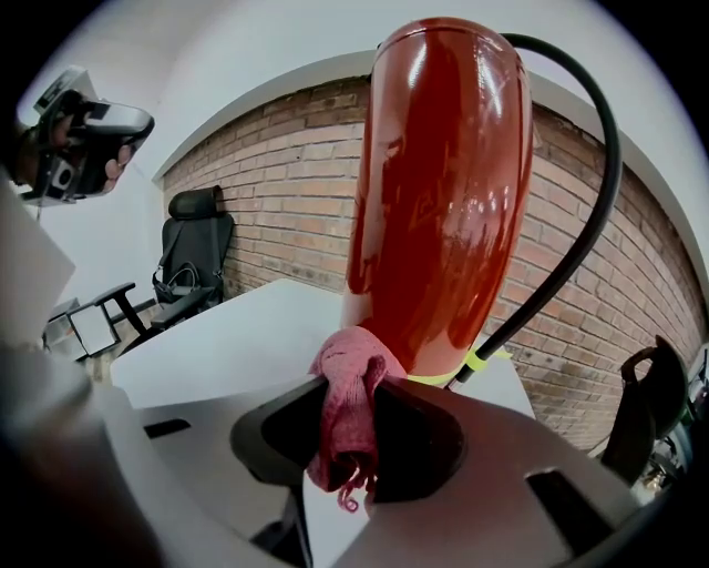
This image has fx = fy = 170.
- pixel column 291, row 310 vs pixel column 225, row 392 farther: pixel column 291, row 310
- closest between pixel column 353, row 175 and pixel column 199, row 263: pixel column 353, row 175
- relative depth pixel column 199, row 224 wrt pixel column 479, row 345 (cm): 25.8
- pixel column 199, row 321 depth (cm): 33.8
- real distance pixel column 199, row 321 to pixel column 479, row 345 (cm): 75.7
